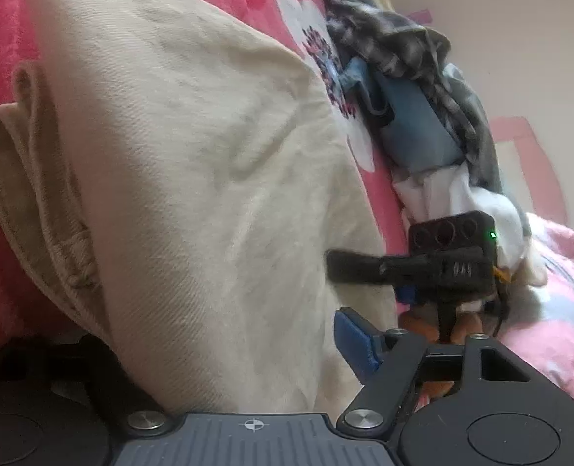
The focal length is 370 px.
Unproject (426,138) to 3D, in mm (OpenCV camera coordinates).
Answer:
(214, -141, 514)

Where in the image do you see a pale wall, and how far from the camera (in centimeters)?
[524, 27], 139.0 centimeters

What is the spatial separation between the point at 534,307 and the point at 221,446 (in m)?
0.879

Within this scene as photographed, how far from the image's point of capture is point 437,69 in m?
0.499

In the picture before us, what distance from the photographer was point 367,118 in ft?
1.632

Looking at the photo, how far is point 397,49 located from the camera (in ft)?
1.508

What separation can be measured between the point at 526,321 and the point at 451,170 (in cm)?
40.9

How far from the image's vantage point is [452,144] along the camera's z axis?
55.6 cm

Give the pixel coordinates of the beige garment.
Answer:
[185,179]

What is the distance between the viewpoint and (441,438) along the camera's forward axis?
5.3cm

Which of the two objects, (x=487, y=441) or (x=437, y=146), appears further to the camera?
(x=437, y=146)

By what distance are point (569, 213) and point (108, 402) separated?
177.6 cm

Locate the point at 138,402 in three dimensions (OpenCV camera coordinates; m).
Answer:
(-0.029, 0.034, 0.063)

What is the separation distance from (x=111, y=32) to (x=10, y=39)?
0.061 m

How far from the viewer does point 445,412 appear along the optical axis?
0.060m

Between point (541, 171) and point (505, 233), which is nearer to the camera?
point (505, 233)

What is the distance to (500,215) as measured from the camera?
1.692 ft

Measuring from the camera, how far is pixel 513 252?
0.511 meters

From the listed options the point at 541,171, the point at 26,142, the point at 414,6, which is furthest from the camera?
the point at 414,6
